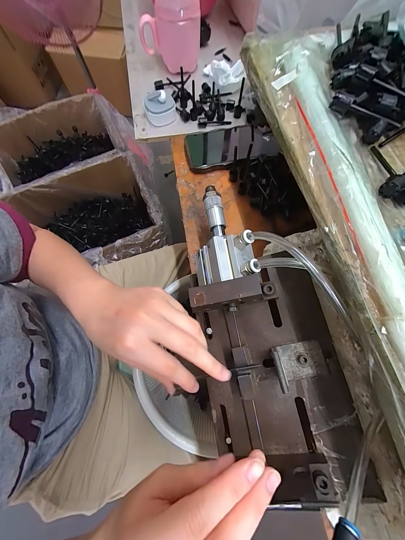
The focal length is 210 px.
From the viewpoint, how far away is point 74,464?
33.3 centimetres

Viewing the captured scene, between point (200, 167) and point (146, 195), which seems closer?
point (200, 167)

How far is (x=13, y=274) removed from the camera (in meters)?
0.247

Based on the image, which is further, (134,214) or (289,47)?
(134,214)

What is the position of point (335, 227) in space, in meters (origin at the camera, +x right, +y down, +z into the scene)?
(0.110, -0.035, 0.175)

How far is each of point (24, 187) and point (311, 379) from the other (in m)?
0.900

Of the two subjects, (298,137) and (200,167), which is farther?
(200,167)

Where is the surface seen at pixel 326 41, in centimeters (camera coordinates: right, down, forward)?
(13.5, -24.9, 23.0)

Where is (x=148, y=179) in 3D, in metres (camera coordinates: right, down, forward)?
(-0.205, -0.344, 0.808)

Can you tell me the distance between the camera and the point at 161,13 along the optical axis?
0.352 m

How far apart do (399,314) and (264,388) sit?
15.0 centimetres

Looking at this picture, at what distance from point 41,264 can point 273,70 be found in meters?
0.351

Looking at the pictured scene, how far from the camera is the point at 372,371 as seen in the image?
6.19 inches

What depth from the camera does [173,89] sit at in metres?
0.425

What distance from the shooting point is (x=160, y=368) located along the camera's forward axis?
175 mm

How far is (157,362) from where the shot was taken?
172 mm

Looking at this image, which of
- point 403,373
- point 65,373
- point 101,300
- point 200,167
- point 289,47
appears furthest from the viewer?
point 200,167

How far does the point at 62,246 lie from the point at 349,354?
0.385m

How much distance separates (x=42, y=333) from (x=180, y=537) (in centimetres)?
24.1

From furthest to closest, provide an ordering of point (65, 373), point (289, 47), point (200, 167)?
point (200, 167)
point (65, 373)
point (289, 47)

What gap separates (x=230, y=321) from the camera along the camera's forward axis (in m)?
0.263

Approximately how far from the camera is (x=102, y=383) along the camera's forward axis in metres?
0.382

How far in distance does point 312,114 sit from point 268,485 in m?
0.301
